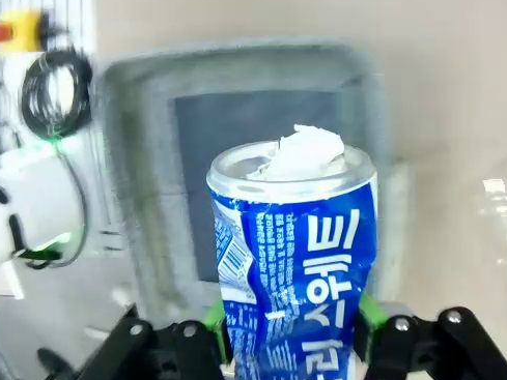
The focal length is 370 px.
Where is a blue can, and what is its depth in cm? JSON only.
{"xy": [298, 240], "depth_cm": 9.9}
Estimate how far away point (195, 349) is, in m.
0.10
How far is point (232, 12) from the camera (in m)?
0.32
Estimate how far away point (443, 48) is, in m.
0.30
